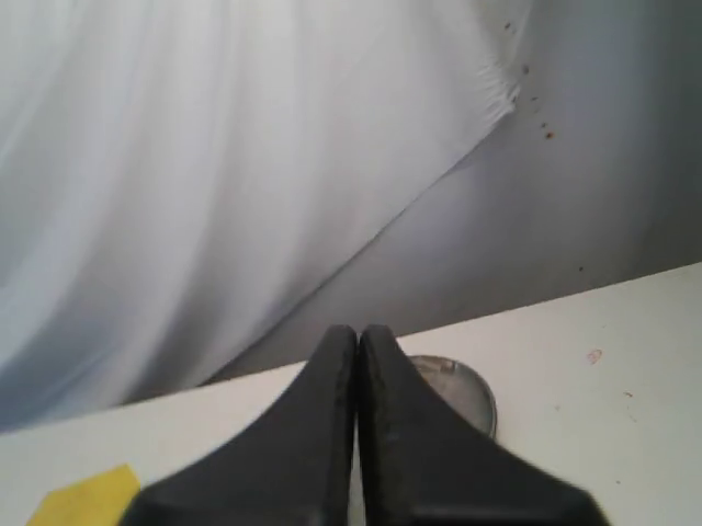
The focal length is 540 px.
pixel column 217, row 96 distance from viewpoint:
77.1 cm.
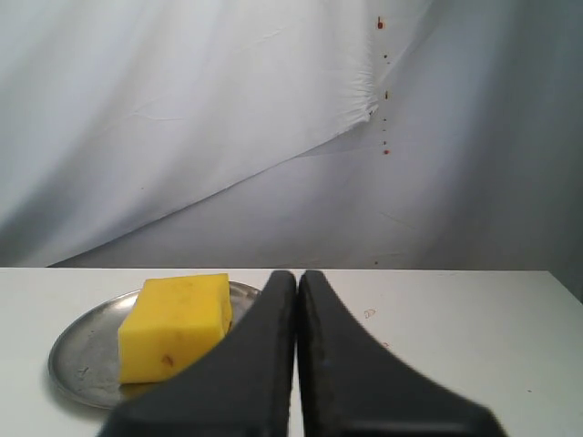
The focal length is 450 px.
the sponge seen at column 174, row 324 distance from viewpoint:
46.3 cm.
